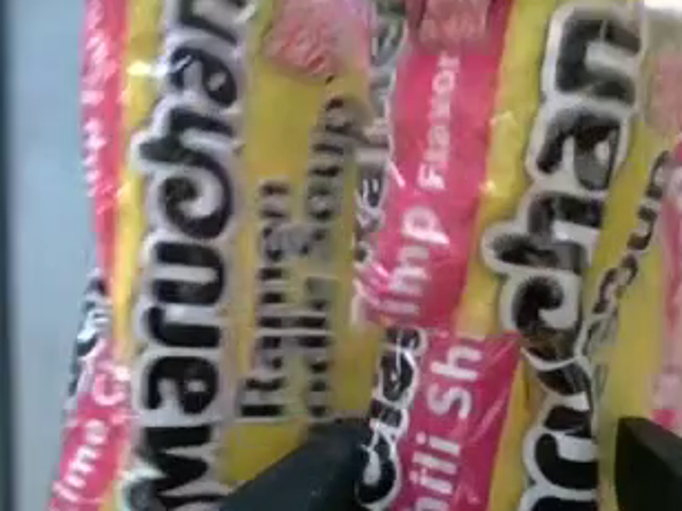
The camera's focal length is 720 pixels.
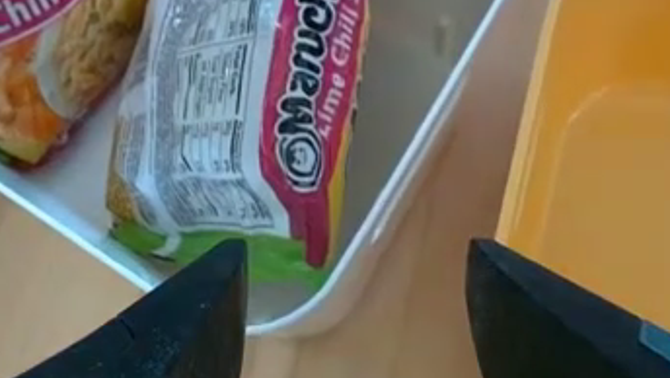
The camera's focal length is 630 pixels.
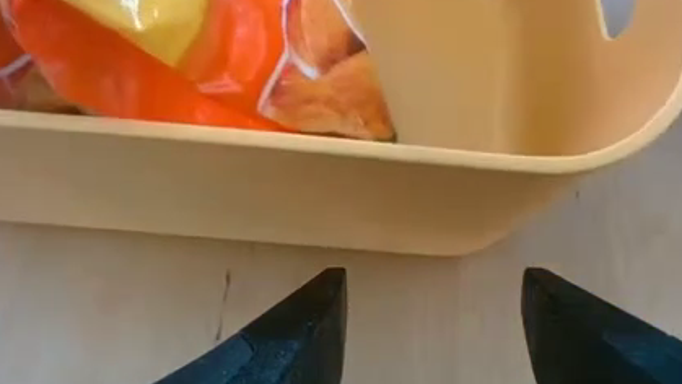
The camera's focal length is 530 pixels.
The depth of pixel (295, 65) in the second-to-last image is one hundred fifty-eight millimetres.
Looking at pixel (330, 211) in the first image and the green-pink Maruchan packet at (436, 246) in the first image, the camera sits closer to the green-pink Maruchan packet at (436, 246) in the first image.
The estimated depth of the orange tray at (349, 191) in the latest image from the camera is ninety-seven millimetres.
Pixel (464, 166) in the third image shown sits eighty millimetres from the camera.
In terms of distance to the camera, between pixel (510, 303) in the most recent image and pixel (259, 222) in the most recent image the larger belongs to pixel (510, 303) in the most recent image.
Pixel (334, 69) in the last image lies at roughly one hundred thirty-one millimetres from the camera.
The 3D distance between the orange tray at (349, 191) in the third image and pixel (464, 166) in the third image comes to twenty-five millimetres.
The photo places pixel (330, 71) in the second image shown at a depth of one hundred sixty-one millimetres.
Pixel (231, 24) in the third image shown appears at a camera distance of one hundred six millimetres.
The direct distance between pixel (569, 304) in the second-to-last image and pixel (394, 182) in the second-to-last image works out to sixty-nine millimetres.
